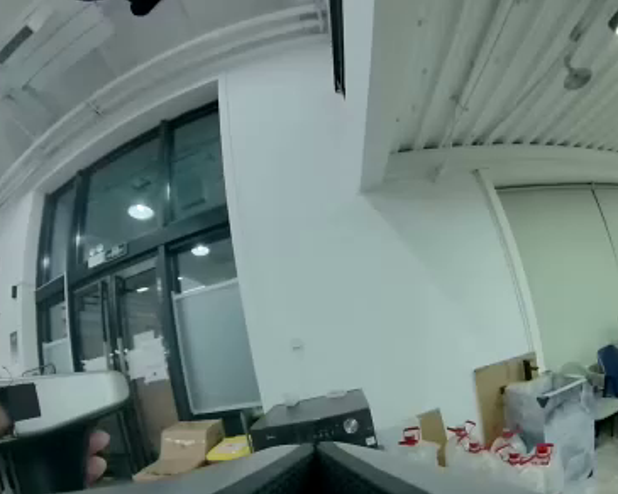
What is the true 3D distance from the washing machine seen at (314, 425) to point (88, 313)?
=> Around 3.19 metres.
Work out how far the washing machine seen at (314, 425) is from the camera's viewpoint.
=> I'd estimate 0.94 metres.
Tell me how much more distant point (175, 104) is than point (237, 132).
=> Around 0.56 metres deeper.
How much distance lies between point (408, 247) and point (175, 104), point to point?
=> That's roughly 3.46 metres.
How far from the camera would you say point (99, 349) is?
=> Approximately 2.37 metres.
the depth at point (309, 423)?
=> Looks like 0.95 metres.
